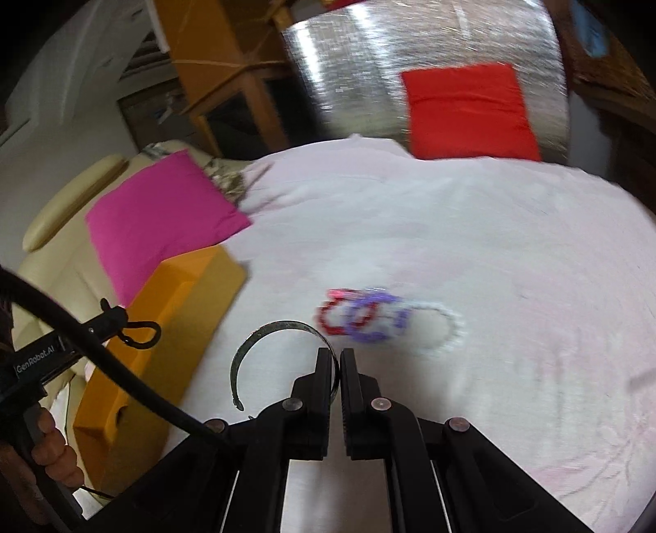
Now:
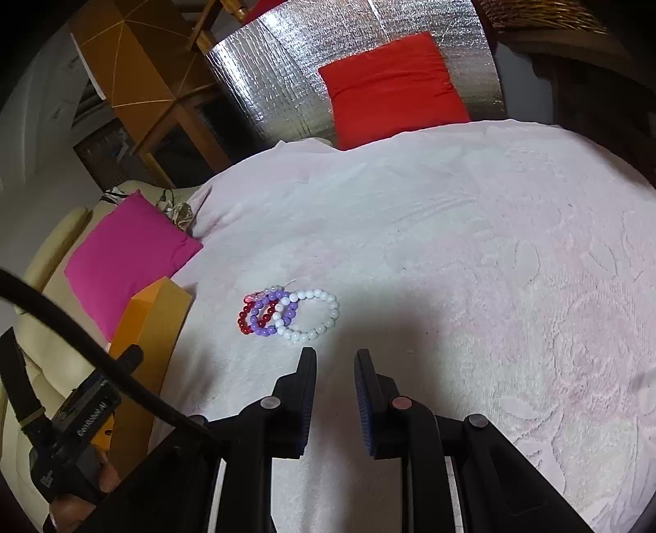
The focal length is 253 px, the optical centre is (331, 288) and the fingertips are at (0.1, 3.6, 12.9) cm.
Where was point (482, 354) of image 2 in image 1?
[590, 389]
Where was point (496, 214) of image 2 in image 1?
[590, 262]
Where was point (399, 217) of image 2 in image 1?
[507, 243]
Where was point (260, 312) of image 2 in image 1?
[356, 313]
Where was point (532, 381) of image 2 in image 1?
[619, 413]
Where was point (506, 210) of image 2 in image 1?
[597, 260]
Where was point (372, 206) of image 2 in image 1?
[475, 224]
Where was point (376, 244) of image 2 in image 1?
[490, 265]
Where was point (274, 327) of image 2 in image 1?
[381, 335]
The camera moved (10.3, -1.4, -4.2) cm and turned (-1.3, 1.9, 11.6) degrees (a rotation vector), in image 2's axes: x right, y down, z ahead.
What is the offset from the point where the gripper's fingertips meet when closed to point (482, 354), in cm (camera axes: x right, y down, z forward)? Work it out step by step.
Same point in image 1: (590, 389)
Lens distortion: too large to triangulate
Depth by eye ≈ 15.4 cm
Right of the camera ≈ 10.9 cm
Down from the camera ≈ 4.7 cm
From the fingertips = (right, down, depth) - fingertips = (10.9, 4.7, 15.4) - (0.1, 3.6, 12.9) = (10.8, 1.1, 2.5) cm
Would the fingertips close on that exact spot? no
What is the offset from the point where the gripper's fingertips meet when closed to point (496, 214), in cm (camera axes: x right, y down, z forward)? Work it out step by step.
Same point in image 1: (590, 262)
Lens distortion: too large to triangulate
Depth by eye ≈ 22.5 cm
Right of the camera ≈ 18.1 cm
Down from the camera ≈ -8.1 cm
From the fingertips = (right, down, depth) - fingertips = (18.1, -8.1, 22.5) - (0.1, 3.6, 12.9) = (18.0, -11.7, 9.6) cm
Would the fingertips close on that exact spot? no
